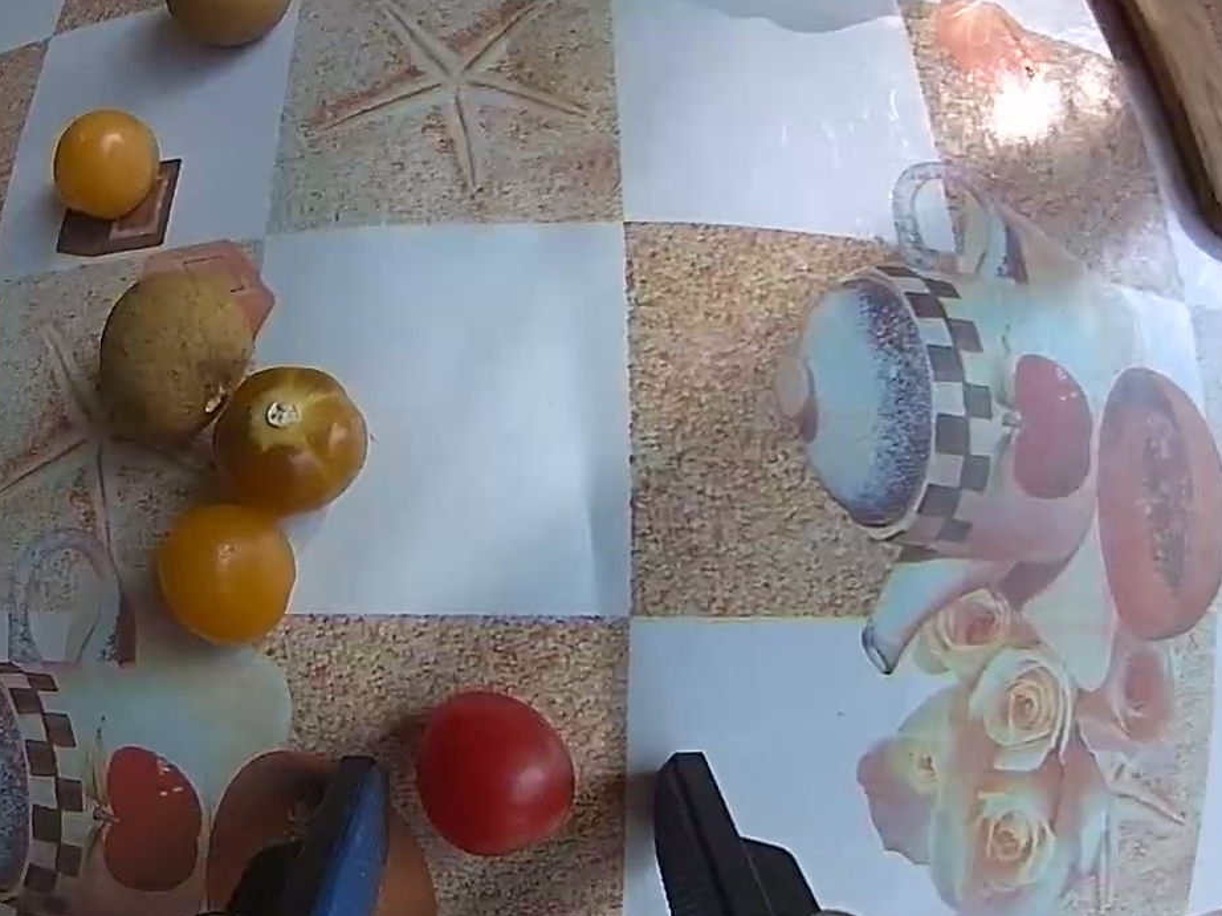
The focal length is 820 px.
The red tomato at (497, 773) is approximately 2 cm in width.
The camera sees the red tomato at (497, 773) at a depth of 11 cm.
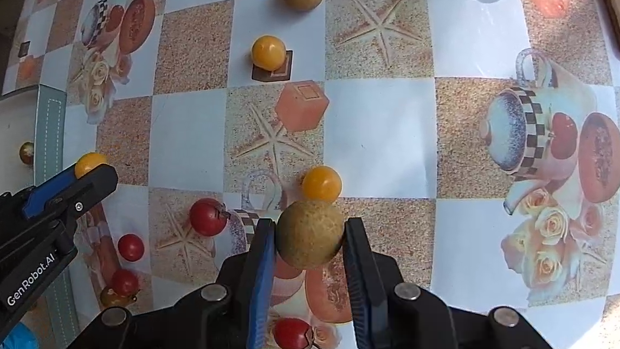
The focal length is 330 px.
The round tan fruit at (308, 226) is approximately 2 cm in width.
The camera sees the round tan fruit at (308, 226) at a depth of 11 cm.
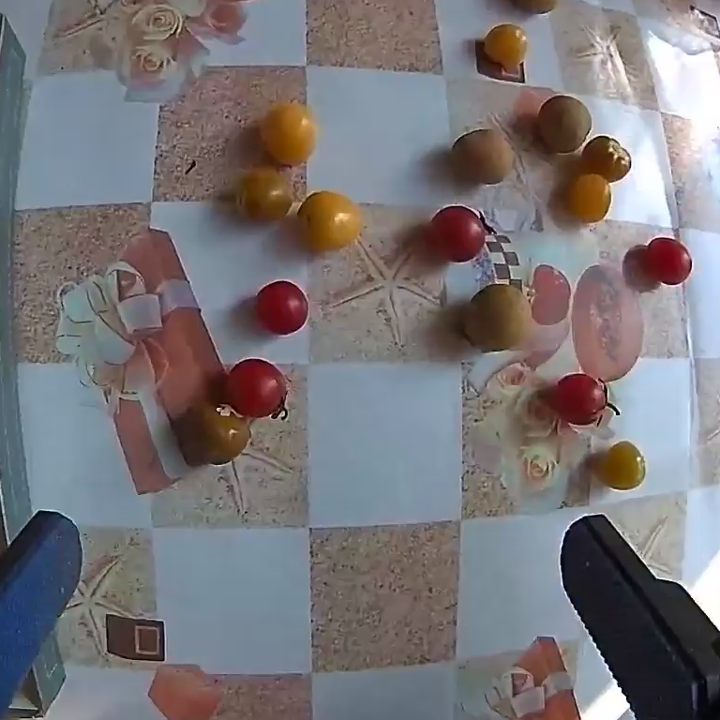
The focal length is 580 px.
The camera sees the brown fruit at (497, 317) at a depth of 22 cm.
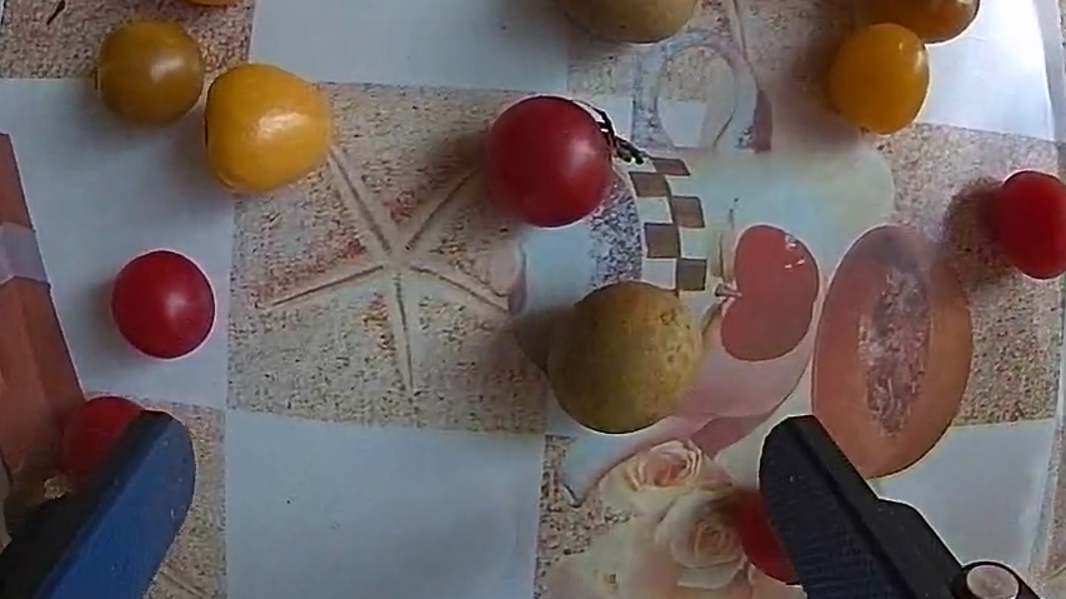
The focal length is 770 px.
The camera sees the red tomato at (544, 146) at a depth of 13 cm.
